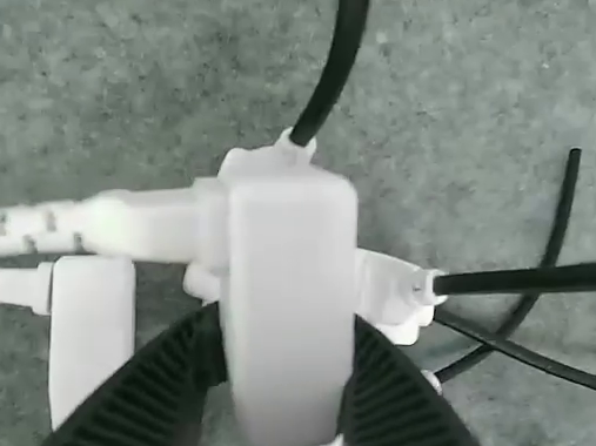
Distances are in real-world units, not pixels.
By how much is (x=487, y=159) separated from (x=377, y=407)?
15.7 cm

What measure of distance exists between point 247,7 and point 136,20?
0.042m

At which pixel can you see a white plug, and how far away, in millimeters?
(88,330), 136 millimeters

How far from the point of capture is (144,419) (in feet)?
0.293

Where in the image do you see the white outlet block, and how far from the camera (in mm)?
(287, 248), 99 mm

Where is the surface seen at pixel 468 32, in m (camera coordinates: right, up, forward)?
(0.072, 0.081, 0.232)

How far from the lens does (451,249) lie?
21.4 centimetres

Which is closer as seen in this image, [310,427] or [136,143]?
[310,427]

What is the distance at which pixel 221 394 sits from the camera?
7.08 inches

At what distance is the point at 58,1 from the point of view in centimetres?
18.4

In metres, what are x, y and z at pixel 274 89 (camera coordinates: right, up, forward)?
(-0.009, 0.050, 0.202)

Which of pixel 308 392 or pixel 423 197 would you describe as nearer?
pixel 308 392

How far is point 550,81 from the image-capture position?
241 mm

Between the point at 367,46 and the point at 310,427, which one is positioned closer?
the point at 310,427

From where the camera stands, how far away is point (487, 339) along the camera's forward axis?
205 millimetres

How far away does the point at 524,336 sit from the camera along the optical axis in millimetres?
218

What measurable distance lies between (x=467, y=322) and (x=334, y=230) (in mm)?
126

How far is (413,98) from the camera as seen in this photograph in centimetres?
21.9

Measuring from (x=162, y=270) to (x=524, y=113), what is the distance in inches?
6.52
